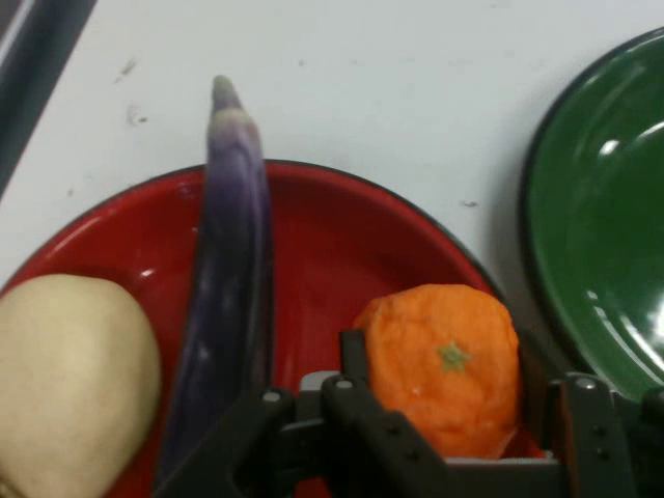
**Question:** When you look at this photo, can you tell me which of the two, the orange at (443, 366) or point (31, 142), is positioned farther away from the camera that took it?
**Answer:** Point (31, 142)

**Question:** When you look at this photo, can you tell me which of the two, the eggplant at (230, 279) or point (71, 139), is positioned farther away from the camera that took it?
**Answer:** Point (71, 139)

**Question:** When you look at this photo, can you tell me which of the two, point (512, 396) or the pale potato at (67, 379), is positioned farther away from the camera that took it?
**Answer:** The pale potato at (67, 379)

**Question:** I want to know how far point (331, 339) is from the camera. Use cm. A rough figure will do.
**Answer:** 28 centimetres

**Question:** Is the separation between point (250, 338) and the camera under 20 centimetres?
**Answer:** Nope

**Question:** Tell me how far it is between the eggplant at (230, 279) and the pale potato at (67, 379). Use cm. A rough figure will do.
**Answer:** 7 centimetres

